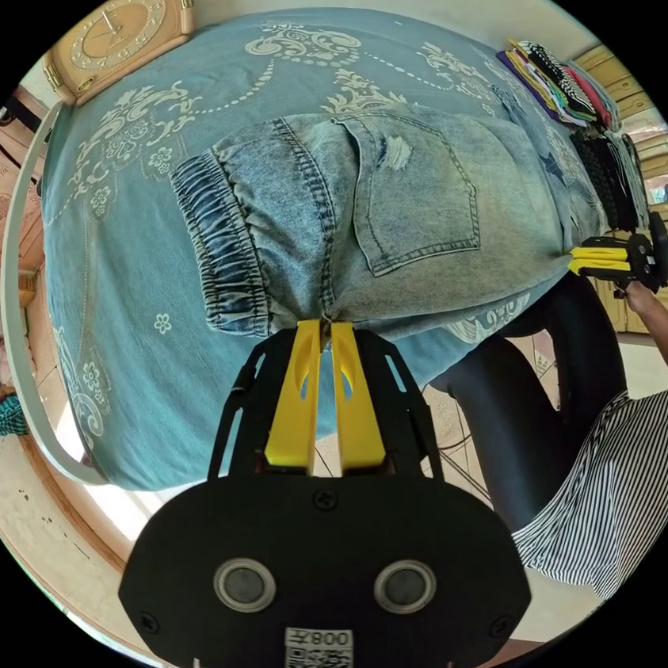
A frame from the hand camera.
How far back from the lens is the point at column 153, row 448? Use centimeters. Approximately 23.8 centimeters.
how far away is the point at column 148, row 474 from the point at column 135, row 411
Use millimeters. Around 123 millimeters, point to point.
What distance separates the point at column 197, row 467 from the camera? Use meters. 0.250 meters from the camera.
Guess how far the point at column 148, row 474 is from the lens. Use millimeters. The camera is 243 millimeters from the point at column 148, row 474.
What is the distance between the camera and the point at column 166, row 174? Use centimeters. I'd say 22.0 centimeters.
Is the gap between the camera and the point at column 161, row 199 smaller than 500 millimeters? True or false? true
